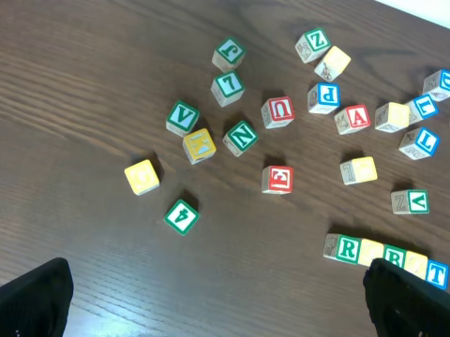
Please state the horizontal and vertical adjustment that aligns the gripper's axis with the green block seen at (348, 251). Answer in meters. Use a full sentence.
Aligning the claw with the green block seen at (348, 251) in the tool frame takes 0.16 meters right and 0.17 meters down.

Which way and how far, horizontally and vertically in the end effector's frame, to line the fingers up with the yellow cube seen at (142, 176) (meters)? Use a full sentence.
The in-plane displacement from the gripper axis to the yellow cube seen at (142, 176) amounts to 0.08 meters left and 0.09 meters down.

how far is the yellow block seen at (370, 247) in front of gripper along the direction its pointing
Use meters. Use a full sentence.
In the gripper's forward direction, the gap from the tips to the yellow block seen at (370, 247) measures 0.22 meters.

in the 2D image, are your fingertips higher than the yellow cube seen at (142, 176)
No.

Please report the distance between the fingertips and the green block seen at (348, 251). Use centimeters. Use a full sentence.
Right now, the green block seen at (348, 251) is 32 centimeters from the gripper tips.

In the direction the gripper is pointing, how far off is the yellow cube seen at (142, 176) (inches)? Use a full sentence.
The gripper's remaining advance to be level with the yellow cube seen at (142, 176) is 9 inches.

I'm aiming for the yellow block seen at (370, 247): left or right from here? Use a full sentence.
Relative to my fingers, the yellow block seen at (370, 247) is on my right.

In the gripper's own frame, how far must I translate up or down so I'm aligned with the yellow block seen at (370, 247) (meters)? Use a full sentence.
The up/down move of the end effector in its own frame that lines it up with the yellow block seen at (370, 247) is 0.17 meters down.

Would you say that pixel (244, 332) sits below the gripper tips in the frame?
Yes.

